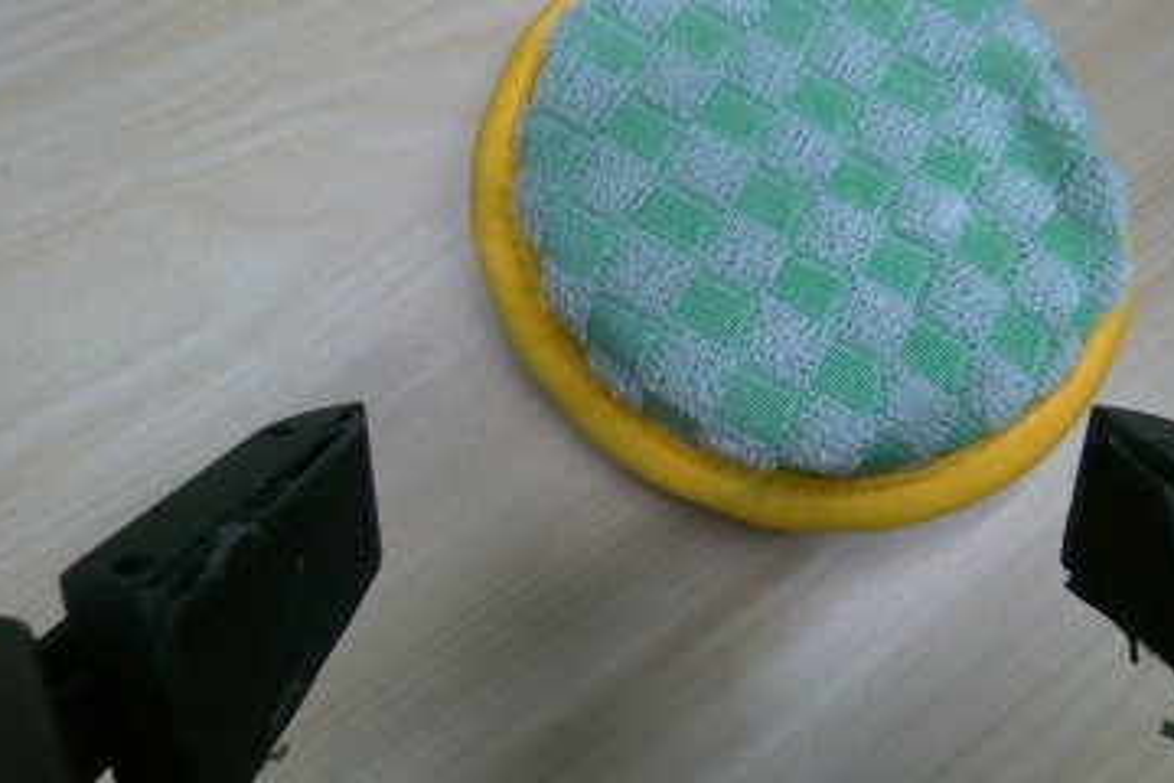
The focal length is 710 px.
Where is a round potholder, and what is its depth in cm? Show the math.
Position in the image: (800, 203)
Endpoints: (484, 265), (1129, 265)
Span in the image = 1129 - 484 = 645 px
Actual span ~ 11.1 cm
Distance from the camera = focal length * actual span / span in the image = 710 * 11.1 / 645 = 12.2 cm
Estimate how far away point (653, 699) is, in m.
0.13
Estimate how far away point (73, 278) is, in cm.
12.9
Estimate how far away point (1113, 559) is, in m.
0.08
